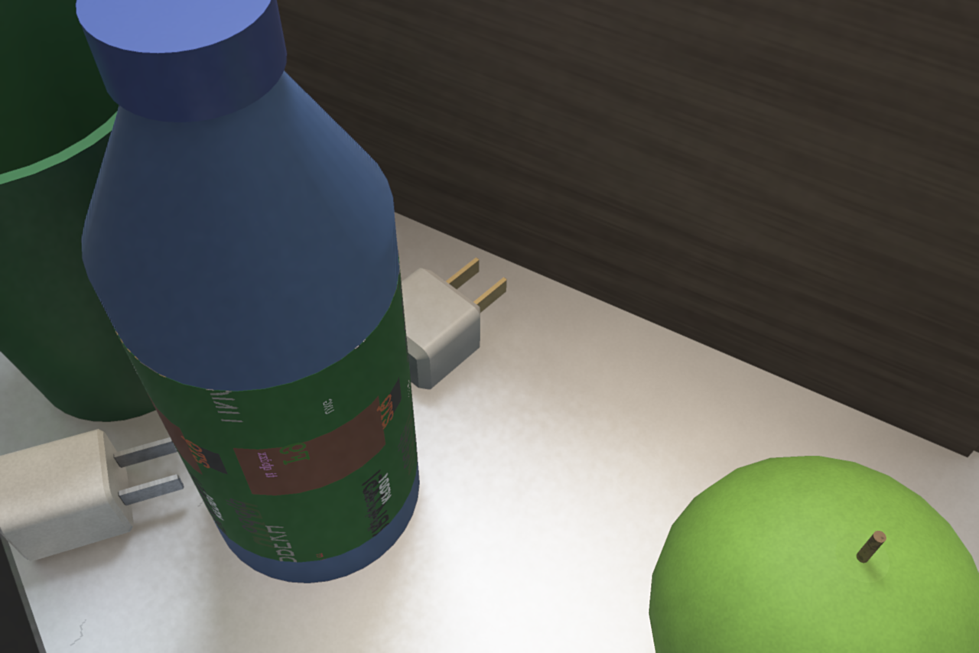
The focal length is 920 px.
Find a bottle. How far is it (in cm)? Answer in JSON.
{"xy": [253, 284], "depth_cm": 16.1}
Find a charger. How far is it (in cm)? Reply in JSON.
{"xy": [73, 492], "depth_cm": 24.4}
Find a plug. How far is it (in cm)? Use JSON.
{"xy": [442, 322], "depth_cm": 28.4}
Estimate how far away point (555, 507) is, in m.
0.271
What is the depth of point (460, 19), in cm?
26.0
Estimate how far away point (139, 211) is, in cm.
15.7
